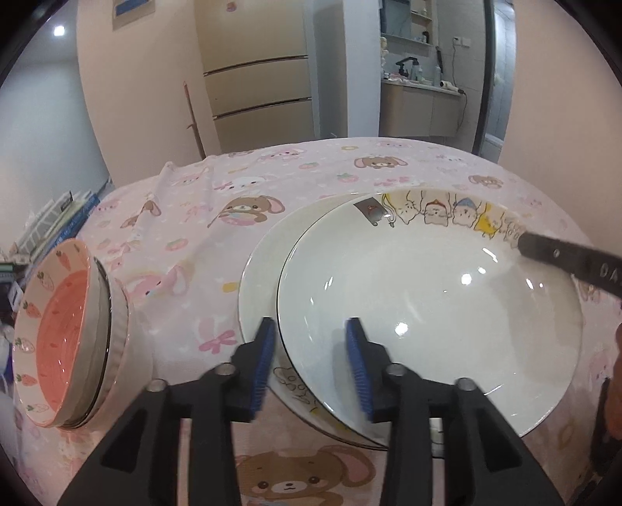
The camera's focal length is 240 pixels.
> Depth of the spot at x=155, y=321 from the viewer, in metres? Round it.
Its depth is about 0.17 metres.
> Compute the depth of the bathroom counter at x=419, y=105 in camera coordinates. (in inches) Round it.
Its depth is about 50 inches.
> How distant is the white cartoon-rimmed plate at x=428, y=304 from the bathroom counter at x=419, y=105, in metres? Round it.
Best guess: 1.71 metres.
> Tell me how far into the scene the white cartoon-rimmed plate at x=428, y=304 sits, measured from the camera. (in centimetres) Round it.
It's about 15 centimetres away.
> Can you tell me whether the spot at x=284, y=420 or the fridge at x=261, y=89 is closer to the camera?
Should be the spot at x=284, y=420.
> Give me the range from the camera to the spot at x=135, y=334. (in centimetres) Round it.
The camera is 11 centimetres from the spot at x=135, y=334.
